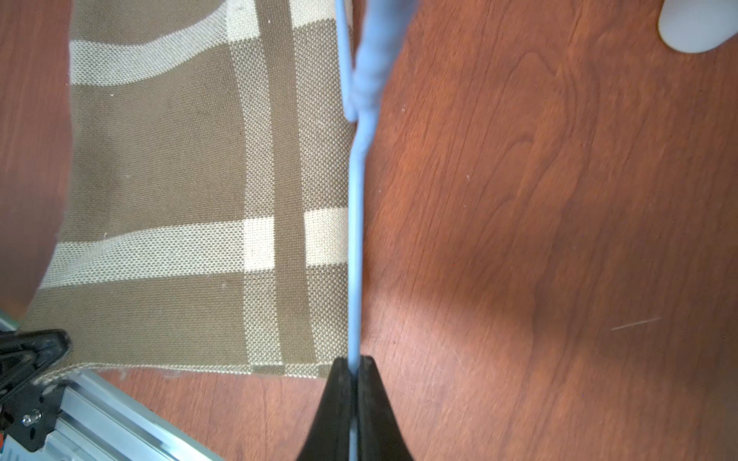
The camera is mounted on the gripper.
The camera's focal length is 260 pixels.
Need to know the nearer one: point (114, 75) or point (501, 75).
Point (501, 75)

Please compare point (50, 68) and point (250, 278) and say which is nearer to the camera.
Point (250, 278)

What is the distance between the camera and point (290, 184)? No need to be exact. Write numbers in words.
Seventeen centimetres

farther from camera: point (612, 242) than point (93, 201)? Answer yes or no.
No

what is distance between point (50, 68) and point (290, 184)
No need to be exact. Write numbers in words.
Thirty centimetres

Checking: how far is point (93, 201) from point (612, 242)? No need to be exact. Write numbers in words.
Thirty-six centimetres

